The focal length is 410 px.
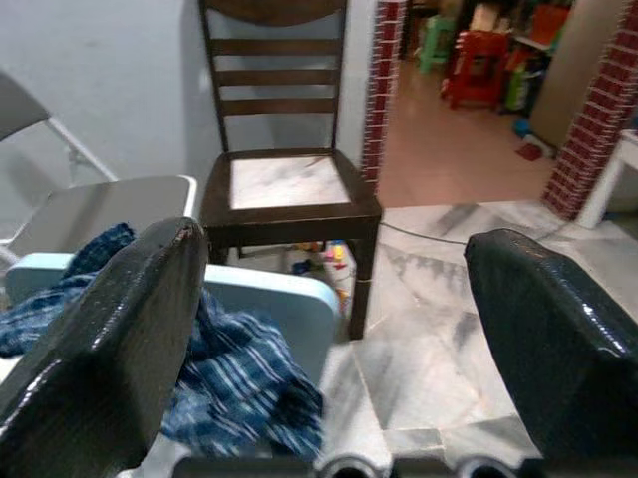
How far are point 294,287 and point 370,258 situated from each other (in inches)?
23.05

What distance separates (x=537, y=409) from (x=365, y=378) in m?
1.064

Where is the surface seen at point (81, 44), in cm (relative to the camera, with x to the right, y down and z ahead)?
(-61.9, -49.9, 106.3)

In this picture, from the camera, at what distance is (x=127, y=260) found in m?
0.072

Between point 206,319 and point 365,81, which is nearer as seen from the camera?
point 206,319

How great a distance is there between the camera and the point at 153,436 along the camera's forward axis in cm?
7.6

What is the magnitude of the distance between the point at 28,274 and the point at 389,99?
1.082 metres

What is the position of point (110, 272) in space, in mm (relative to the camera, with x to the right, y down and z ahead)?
(-35, 6, 69)

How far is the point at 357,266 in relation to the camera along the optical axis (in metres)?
1.008

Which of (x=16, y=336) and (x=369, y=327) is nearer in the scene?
(x=16, y=336)

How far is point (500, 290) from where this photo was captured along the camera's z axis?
86mm

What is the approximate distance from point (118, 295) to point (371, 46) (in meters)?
1.252

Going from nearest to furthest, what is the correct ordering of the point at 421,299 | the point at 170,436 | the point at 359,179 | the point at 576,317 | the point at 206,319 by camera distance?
1. the point at 576,317
2. the point at 170,436
3. the point at 206,319
4. the point at 359,179
5. the point at 421,299

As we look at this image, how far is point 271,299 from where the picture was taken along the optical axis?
425mm

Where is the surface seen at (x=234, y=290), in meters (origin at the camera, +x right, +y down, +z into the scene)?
(-0.086, 0.058, 0.424)

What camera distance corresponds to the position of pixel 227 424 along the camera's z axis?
0.256 metres

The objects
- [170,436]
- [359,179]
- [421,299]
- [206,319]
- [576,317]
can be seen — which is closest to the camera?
[576,317]

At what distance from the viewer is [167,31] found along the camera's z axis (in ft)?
3.537

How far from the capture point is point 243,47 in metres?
1.075

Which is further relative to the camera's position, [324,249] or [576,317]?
[324,249]

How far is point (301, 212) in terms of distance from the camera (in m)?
0.921

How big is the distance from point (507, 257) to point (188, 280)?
6.7cm

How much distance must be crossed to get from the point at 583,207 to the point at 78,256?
1.841 m
